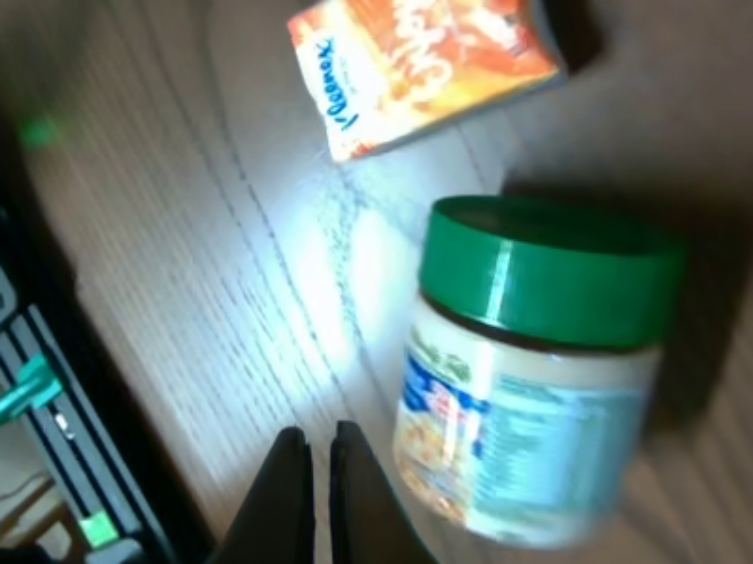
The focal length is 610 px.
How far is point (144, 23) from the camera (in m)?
0.26
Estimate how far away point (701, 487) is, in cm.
19.5
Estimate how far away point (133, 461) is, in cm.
30.6
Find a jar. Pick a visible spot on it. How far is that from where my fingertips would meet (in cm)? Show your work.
Where the fingertips would meet: pixel (308, 478), depth ≈ 9.5 cm
Jar: pixel (533, 387), depth ≈ 14.7 cm
Ahead = object depth − fingertip depth = 14.7 − 9.5 = 5.2 cm
Right of the fingertips ≈ 5.4 cm
Down from the fingertips ≈ -0.3 cm
Straight-line distance = √(ahead² + right² + down²) = √(5.2² + 5.4² + (-0.3)²) = 7.5 cm
